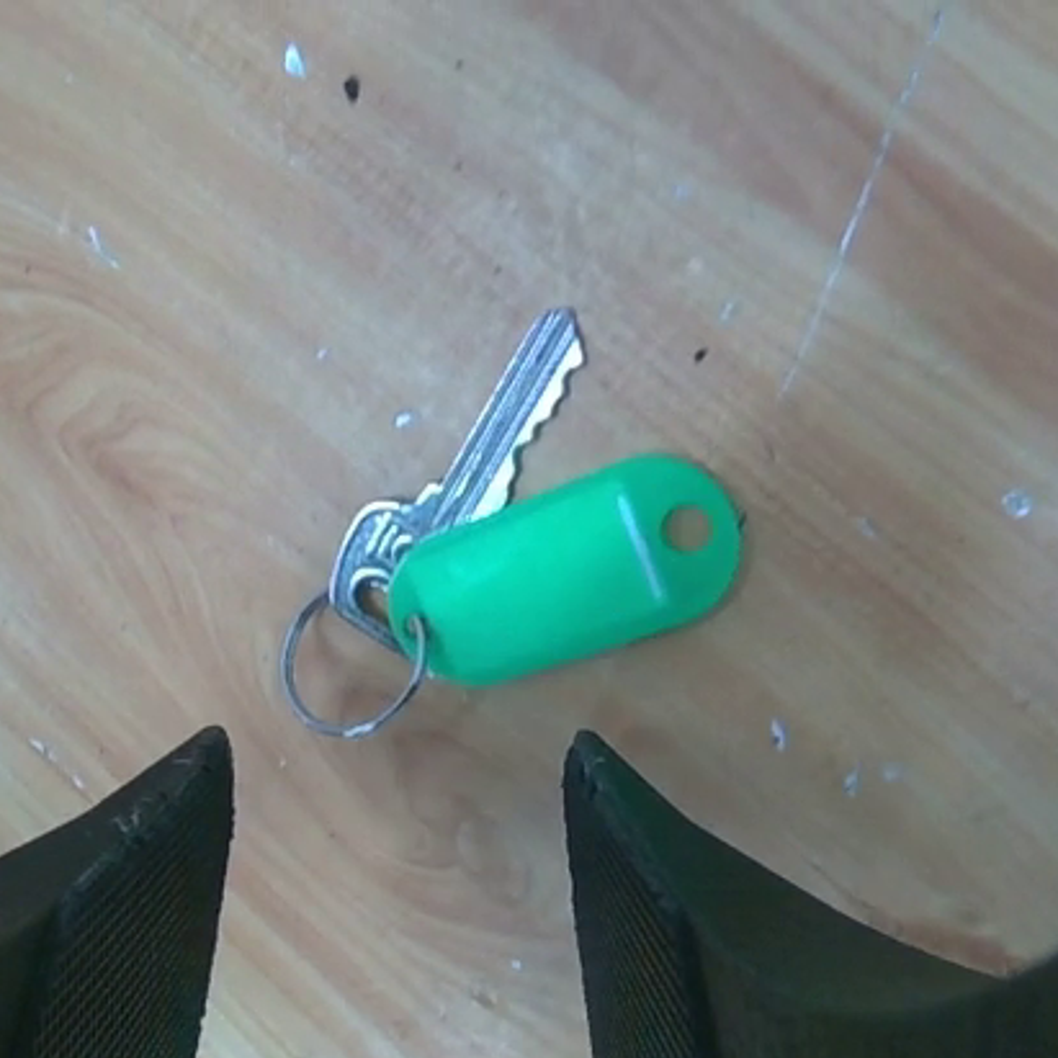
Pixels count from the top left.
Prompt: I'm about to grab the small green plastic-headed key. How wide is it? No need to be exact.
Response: 21 millimetres

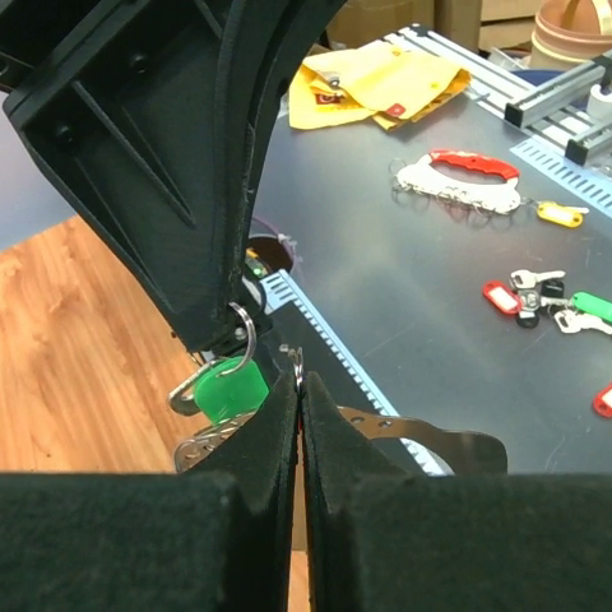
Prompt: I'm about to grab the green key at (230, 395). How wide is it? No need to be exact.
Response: 21 millimetres

